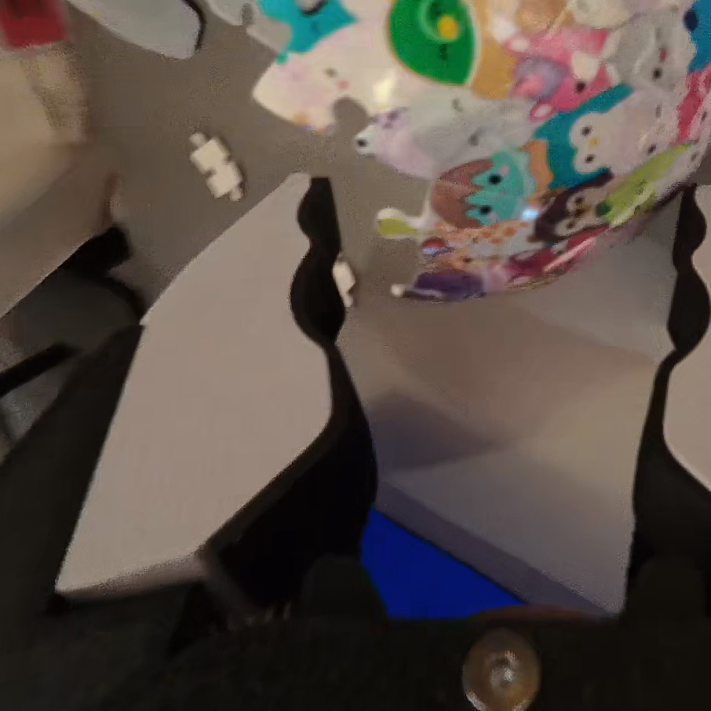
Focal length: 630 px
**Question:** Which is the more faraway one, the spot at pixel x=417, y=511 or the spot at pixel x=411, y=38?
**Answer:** The spot at pixel x=417, y=511.

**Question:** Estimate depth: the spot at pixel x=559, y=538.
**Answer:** 12.7 in.

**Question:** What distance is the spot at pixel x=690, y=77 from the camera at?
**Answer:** 3.1 in.

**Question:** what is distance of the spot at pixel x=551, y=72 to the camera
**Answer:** 2.9 in.

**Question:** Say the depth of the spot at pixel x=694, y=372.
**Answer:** 2.9 in.

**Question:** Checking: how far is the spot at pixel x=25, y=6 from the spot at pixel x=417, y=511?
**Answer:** 14.6 in.

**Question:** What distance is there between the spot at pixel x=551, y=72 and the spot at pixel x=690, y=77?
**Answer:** 1.0 in.

